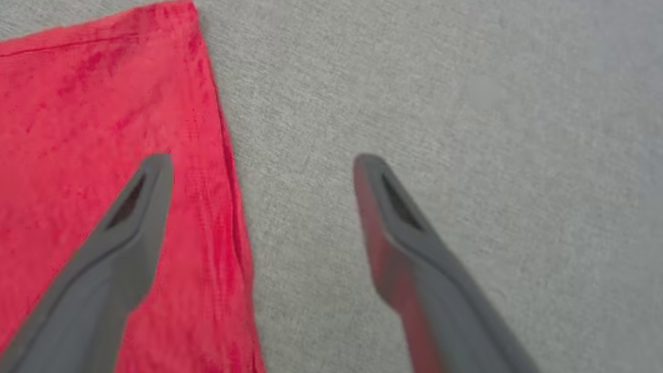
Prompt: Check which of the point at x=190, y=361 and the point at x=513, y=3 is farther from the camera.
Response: The point at x=513, y=3.

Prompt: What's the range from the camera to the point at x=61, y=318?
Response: About 6.4 centimeters.

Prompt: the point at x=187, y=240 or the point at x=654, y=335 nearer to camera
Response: The point at x=187, y=240.

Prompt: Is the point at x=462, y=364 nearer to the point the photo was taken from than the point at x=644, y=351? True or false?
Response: True.

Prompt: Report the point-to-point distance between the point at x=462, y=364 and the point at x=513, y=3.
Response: About 30.7 centimeters.

